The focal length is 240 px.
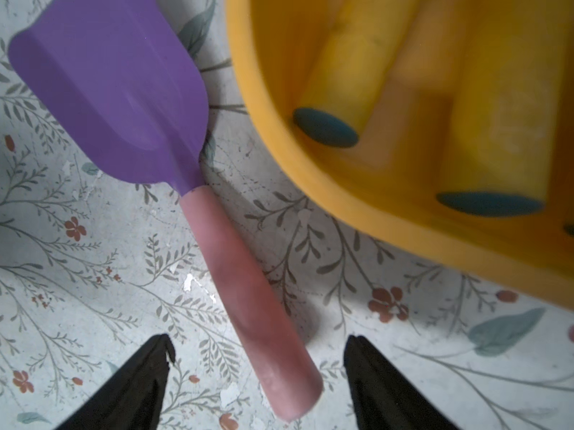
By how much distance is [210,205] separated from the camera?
11.6 centimetres

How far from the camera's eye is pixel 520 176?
72 millimetres

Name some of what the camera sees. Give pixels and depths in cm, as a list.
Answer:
- table (74, 297): 14.1 cm
- yellow box (335, 193): 5.3 cm
- shovel (195, 208): 11.5 cm

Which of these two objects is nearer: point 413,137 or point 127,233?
point 413,137

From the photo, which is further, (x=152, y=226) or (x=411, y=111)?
(x=152, y=226)

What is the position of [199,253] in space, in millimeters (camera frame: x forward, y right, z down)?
(130, -49, 20)

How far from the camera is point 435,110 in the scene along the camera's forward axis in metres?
0.106

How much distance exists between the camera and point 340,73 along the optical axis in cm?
7.7

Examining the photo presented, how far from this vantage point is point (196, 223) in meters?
0.115

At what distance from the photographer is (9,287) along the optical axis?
144mm

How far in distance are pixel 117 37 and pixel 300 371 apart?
0.560 ft

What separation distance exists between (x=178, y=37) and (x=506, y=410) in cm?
23.3

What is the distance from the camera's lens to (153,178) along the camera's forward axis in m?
0.122

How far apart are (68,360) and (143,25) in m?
0.199

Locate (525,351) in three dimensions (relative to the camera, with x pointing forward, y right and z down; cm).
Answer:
(12.6, 10.9, 5.9)

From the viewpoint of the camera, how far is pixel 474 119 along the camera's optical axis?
77 mm

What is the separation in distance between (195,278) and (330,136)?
0.333 ft

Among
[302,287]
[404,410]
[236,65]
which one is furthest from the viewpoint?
[302,287]
